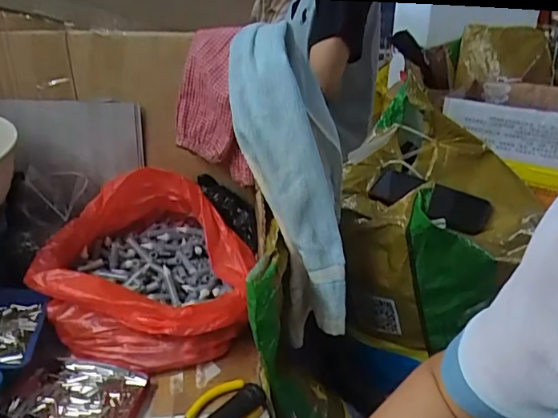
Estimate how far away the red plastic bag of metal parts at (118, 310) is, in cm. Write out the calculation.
Edges: (69, 350), (216, 208)
Real span ≈ 23.1 cm
Span in the image = √((216 - 69)² + (350 - 208)²) = 204 px
Focal length ≈ 500 px
Depth = focal length × real span / span in the image = 500 × 23.1 / 204 = 56.6 cm
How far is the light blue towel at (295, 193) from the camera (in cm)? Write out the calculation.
Edges: (233, 39), (346, 315)
Real span ≈ 33.5 cm
Span in the image = √((346 - 233)² + (315 - 39)²) = 298 px
Depth = focal length × real span / span in the image = 500 × 33.5 / 298 = 56.2 cm
